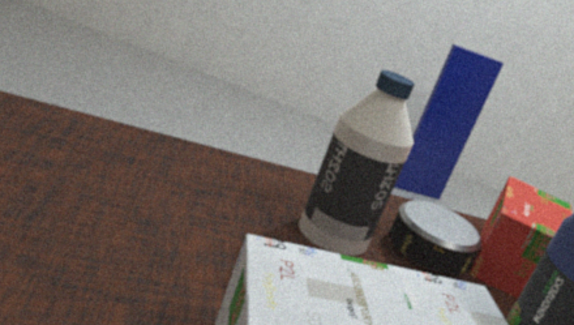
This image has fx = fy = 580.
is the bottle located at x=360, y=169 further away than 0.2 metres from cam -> yes
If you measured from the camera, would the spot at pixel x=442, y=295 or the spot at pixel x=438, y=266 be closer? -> spot at pixel x=442, y=295
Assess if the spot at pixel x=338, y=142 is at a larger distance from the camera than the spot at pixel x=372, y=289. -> yes
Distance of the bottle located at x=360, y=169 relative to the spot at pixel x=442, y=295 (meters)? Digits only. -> 0.144
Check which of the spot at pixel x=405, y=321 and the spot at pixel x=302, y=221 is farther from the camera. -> spot at pixel x=302, y=221
